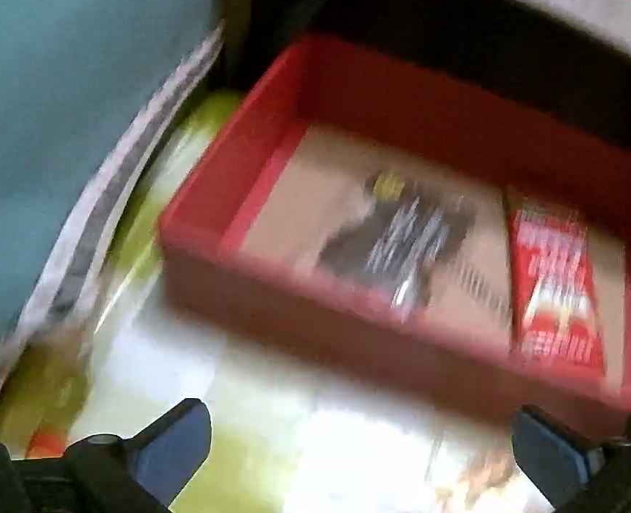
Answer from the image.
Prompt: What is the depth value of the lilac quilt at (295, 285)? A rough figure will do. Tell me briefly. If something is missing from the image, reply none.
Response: none

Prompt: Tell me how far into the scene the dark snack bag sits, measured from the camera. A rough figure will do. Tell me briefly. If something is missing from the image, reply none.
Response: Estimated at 31 cm.

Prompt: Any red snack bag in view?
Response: yep

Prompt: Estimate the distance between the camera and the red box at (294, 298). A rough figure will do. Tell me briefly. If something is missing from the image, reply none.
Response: Close to 23 cm.

